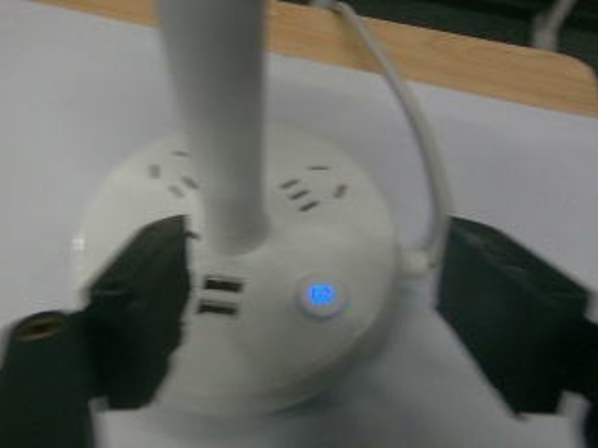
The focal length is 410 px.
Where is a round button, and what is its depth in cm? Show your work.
Location: (322, 297)
Edges: (298, 295), (346, 295)
Size in pixels = 346 - 298 = 48 px
True size ~ 1.6 cm
Depth = focal length * true size / size in pixels = 410 * 1.6 / 48 = 13.7 cm
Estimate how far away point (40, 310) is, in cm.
16.2
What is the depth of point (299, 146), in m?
0.18
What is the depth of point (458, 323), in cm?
8.5
